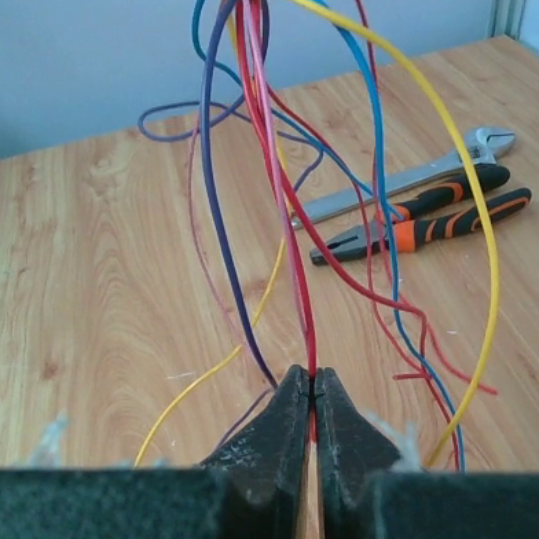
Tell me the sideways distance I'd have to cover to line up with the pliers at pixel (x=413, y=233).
86 mm to the right.
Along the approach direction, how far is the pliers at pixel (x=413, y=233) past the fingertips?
250 mm.
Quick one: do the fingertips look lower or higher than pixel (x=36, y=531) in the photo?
Higher.
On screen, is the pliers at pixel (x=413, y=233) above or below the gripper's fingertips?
Above.
